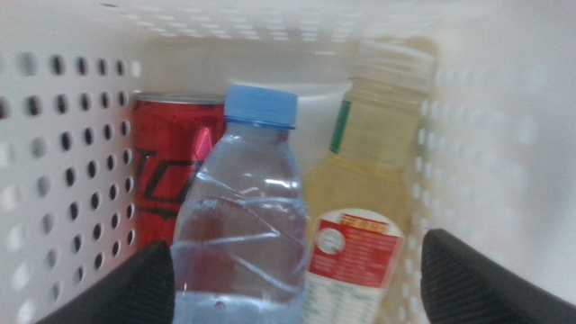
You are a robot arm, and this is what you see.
Depth to the dustbin near <72, 135>, please. A rough figure will do. Reply in plain English.
=> 8 inches from the camera.
Fingertips to the red soda can near <166, 154>, what's the distance? A rough figure will do. Reply in plain English.
=> About 5 inches from the red soda can near <166, 154>.
Which way, and how far, should the hand shift sideways to be centered on the dustbin near <72, 135>? A rough figure will do. Reply in plain English.
=> 4 inches to the left, roughly.
